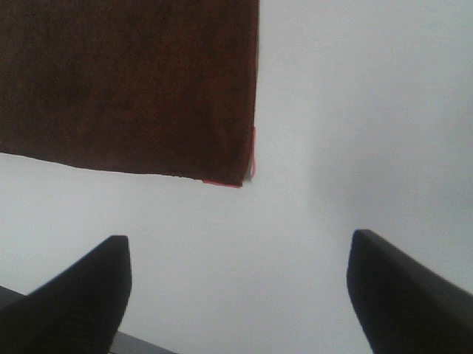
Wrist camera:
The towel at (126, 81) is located 0.19 metres from the end effector's fingertips.
